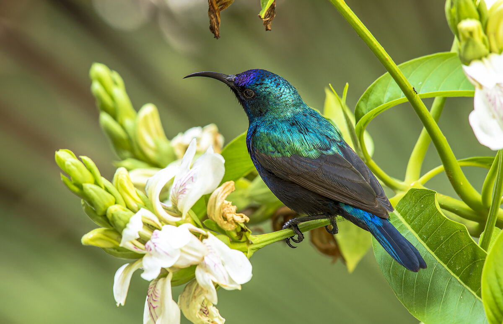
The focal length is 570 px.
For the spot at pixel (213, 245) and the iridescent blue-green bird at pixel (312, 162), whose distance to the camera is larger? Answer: The iridescent blue-green bird at pixel (312, 162) is the farther one.
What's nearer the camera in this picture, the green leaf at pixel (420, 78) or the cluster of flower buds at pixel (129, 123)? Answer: I'd say the green leaf.
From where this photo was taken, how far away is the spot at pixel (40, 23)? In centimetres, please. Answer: Around 32.0 centimeters.
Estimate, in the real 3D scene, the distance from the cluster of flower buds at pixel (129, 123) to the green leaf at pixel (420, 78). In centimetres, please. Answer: Around 11.8 centimeters, point to point.
